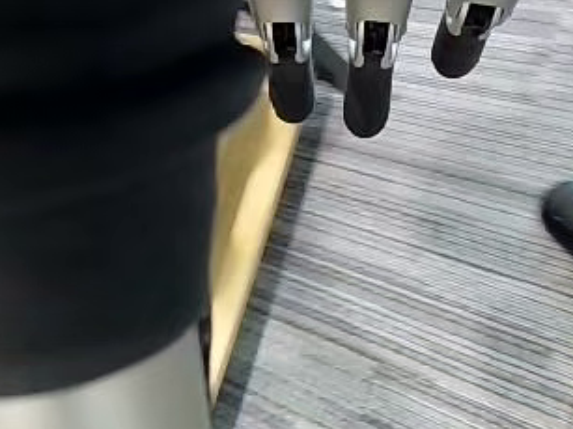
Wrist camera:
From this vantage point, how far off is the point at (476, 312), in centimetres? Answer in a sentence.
The point at (476, 312) appears at a camera distance of 56.2 centimetres.
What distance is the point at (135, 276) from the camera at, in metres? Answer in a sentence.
The distance between the lens and the point at (135, 276) is 0.060 metres.
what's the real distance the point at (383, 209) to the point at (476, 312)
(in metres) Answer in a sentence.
In the real scene, the point at (383, 209) and the point at (476, 312) are separated by 0.142 metres, point to point.
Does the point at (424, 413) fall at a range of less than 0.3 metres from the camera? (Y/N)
N
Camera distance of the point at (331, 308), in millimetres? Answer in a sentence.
From the viewpoint of this photo, the point at (331, 308) is 635 millimetres away.
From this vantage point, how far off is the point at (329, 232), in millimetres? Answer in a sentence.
Looking through the camera, the point at (329, 232) is about 644 millimetres away.
